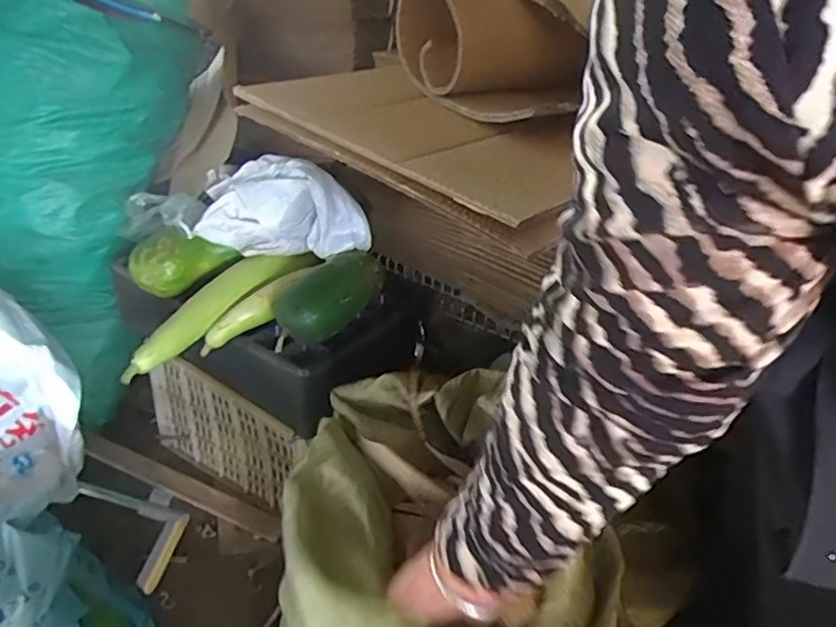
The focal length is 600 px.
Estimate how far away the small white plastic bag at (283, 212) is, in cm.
100.9
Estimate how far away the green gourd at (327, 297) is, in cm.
96.2
